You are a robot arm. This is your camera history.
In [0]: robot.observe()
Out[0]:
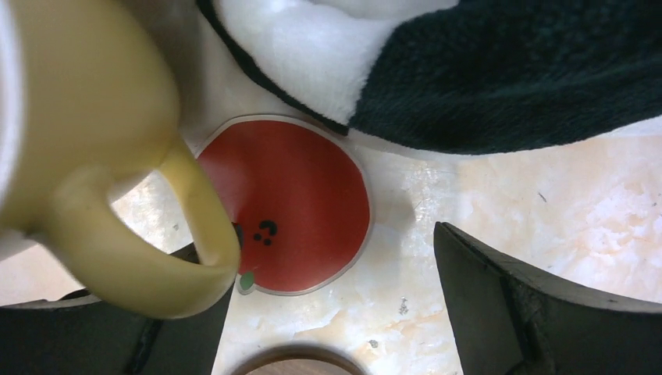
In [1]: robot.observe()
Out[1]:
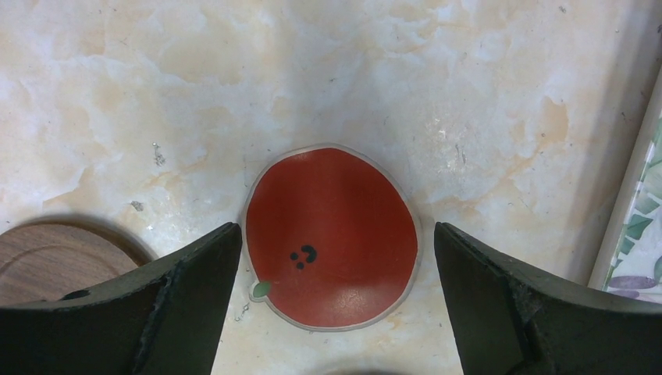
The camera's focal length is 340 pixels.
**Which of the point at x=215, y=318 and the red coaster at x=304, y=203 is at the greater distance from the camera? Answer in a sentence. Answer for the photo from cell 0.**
When the point at x=215, y=318 and the red coaster at x=304, y=203 are compared by camera distance, the farther is the red coaster at x=304, y=203.

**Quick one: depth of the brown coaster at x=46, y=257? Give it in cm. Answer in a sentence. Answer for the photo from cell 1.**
The depth of the brown coaster at x=46, y=257 is 14.9cm.

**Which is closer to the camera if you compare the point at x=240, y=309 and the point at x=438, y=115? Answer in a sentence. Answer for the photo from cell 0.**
In the depth comparison of the point at x=240, y=309 and the point at x=438, y=115, the closer one is the point at x=438, y=115.

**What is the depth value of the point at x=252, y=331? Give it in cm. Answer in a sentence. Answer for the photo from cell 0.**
The point at x=252, y=331 sits 16.8cm from the camera.

